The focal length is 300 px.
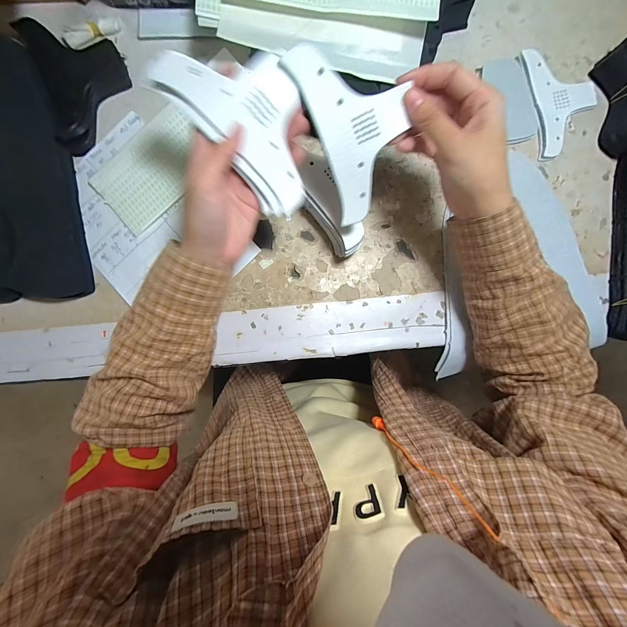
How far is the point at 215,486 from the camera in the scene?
0.662ft

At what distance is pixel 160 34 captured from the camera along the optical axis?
342 mm

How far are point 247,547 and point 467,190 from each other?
28.7 cm

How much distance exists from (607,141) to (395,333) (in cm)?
34.1

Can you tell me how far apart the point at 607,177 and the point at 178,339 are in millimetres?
518

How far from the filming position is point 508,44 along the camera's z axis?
35.7cm

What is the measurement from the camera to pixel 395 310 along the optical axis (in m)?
0.343

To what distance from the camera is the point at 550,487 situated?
0.648 ft

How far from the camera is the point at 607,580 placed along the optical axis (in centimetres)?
15.5

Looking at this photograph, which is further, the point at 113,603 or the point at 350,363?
the point at 350,363

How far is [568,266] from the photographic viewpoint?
0.354 metres

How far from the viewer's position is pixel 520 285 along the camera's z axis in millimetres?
264

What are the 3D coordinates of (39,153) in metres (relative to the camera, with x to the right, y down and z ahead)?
(-0.298, -0.175, 0.325)

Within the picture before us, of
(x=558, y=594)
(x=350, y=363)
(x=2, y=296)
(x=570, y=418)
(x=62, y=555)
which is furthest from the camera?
(x=350, y=363)

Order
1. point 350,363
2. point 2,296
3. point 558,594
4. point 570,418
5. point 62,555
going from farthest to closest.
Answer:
point 350,363 → point 2,296 → point 570,418 → point 62,555 → point 558,594

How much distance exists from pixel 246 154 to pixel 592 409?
363 millimetres

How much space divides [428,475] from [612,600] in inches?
3.77

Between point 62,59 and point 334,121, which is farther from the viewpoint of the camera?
point 62,59

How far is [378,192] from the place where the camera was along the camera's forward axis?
13.72 inches

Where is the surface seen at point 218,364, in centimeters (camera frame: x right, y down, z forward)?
(-10.6, 5.7, 33.4)

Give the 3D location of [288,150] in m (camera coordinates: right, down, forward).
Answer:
(-0.020, -0.135, 0.246)

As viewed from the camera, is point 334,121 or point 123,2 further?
point 123,2

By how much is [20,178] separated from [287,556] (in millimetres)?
441
